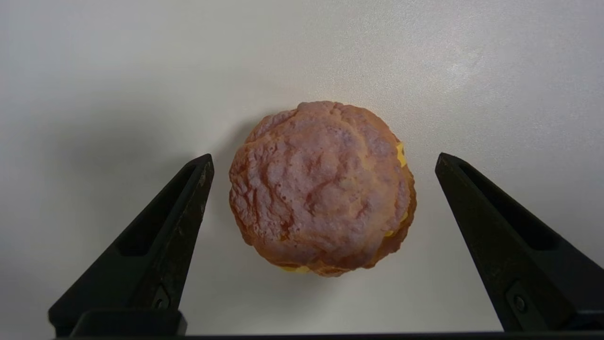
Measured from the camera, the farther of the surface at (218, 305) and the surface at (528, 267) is the surface at (218, 305).
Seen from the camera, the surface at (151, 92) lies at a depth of 14.4 cm.
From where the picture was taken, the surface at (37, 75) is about 14.3 cm away.
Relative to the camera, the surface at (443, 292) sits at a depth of 16.4 cm.
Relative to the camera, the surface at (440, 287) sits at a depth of 16.3 cm.
